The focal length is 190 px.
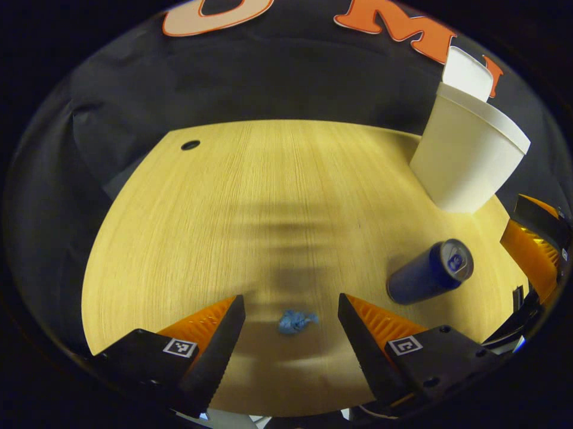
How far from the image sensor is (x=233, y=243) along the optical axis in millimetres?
218

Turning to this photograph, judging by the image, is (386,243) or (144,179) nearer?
(386,243)

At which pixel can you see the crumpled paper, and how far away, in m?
(295, 320), 0.162 m

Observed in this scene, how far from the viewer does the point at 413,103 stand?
375 mm

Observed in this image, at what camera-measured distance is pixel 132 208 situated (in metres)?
0.245

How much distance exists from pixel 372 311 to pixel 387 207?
0.664 ft

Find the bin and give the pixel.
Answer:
[465,155]

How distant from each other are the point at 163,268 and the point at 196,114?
0.424 metres

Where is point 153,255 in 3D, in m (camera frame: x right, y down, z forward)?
(-0.173, 0.059, 0.199)

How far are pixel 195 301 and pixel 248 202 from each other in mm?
161

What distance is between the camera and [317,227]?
23.7 cm

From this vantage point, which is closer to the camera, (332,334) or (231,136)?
(332,334)

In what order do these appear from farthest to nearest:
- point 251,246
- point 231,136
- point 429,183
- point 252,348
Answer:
point 231,136, point 429,183, point 251,246, point 252,348

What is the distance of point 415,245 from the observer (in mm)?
220

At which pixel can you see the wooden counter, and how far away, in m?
(242, 203), 0.257 m

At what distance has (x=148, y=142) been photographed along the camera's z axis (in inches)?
16.52

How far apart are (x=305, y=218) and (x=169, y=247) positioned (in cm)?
18.2

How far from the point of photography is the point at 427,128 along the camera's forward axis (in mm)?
256

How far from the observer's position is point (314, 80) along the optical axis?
335mm

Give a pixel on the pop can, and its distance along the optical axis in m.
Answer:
[429, 272], 0.121 m

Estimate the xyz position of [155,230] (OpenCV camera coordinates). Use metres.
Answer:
(-0.184, 0.025, 0.222)
